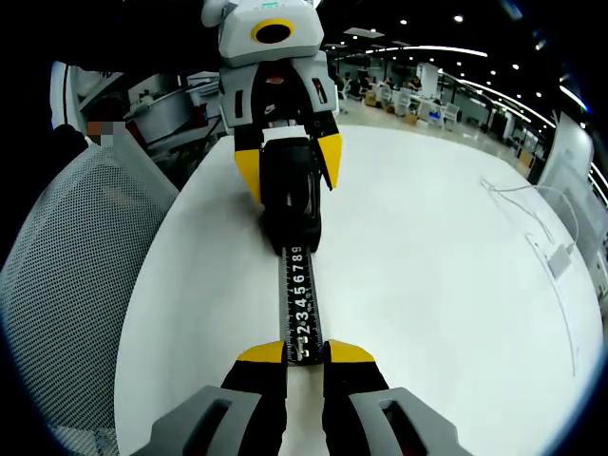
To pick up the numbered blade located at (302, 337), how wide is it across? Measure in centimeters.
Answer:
I'd say 2.5 centimetres.
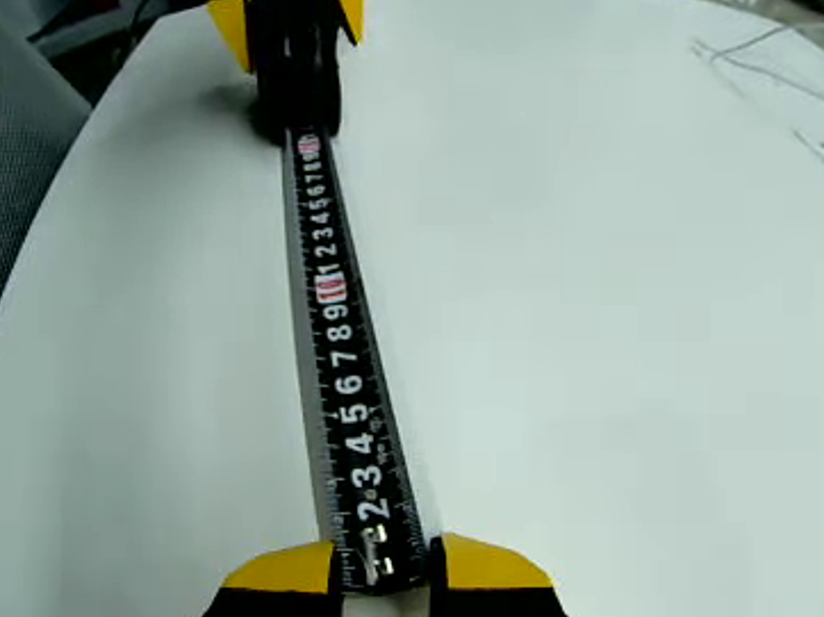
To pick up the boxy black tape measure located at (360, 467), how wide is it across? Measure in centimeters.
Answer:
I'd say 2.6 centimetres.
